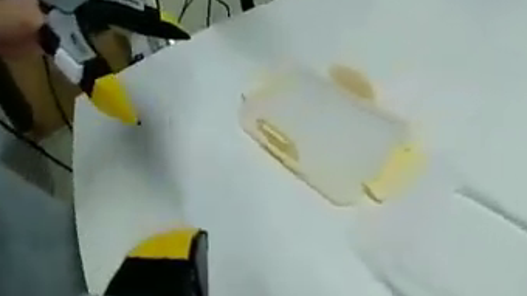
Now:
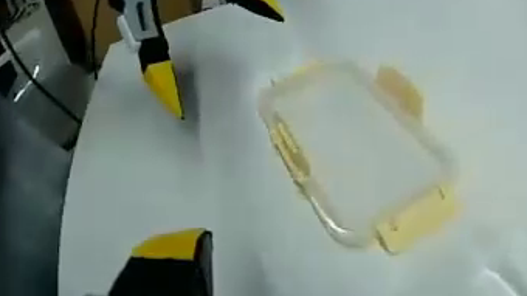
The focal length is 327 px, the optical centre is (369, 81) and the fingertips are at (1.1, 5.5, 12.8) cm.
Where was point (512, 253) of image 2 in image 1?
[477, 182]
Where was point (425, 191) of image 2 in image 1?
[394, 151]
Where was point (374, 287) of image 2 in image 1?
[370, 230]
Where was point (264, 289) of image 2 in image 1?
[269, 276]
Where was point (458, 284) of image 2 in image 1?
[437, 210]
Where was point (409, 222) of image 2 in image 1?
[387, 174]
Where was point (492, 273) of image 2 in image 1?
[461, 196]
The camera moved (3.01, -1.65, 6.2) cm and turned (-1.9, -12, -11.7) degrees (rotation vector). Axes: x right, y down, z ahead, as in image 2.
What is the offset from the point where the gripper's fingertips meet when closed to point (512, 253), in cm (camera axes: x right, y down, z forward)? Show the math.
Same point in image 1: (477, 182)
Lens distortion: too large to triangulate
Estimated depth ≈ 18.8 cm
Right of the camera ≈ 9.8 cm
Down from the camera ≈ 11.9 cm
From the fingertips = (right, down, depth) - fingertips = (9.8, 11.9, 18.8) - (1.1, 5.5, 12.8) = (8.7, 6.4, 6.0) cm
Between the fingers? no
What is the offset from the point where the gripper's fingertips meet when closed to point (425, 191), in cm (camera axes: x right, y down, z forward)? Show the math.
Same point in image 1: (394, 151)
Lens distortion: too large to triangulate
Estimated depth ≈ 23.0 cm
Right of the camera ≈ 4.1 cm
Down from the camera ≈ 8.1 cm
From the fingertips = (right, down, depth) - fingertips = (4.1, 8.1, 23.0) - (1.1, 5.5, 12.8) = (3.0, 2.6, 10.2) cm
Between the fingers? no
